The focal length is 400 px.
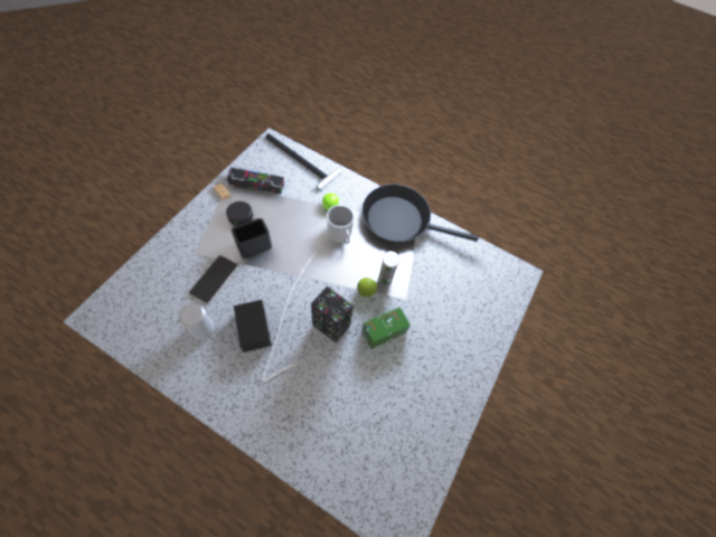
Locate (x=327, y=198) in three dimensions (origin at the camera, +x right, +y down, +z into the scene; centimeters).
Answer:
(-10.4, -23.7, 137.0)

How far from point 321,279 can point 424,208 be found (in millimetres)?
444

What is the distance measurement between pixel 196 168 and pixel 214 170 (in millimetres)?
108

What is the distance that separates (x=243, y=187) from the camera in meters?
1.43

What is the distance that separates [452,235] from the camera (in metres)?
1.35

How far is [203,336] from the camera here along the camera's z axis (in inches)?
44.73

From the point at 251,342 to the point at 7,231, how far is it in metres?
1.92

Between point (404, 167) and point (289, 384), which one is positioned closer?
point (289, 384)

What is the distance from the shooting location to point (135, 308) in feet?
3.92

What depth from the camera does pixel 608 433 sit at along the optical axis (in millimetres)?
1886

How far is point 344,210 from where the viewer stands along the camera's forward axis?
1339 mm

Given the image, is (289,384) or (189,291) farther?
(189,291)

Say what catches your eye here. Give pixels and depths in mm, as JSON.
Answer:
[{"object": "box", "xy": [252, 326], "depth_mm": 1136}, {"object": "hammer", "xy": [305, 163], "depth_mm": 1479}, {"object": "bin", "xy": [248, 233], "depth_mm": 1305}]

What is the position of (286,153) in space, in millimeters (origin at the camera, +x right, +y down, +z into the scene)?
(-265, -428, 1512)

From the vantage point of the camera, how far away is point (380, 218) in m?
1.41

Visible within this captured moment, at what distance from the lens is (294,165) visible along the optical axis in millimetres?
1502

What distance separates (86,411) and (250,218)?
47.65 inches

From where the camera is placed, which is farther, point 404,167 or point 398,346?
point 404,167
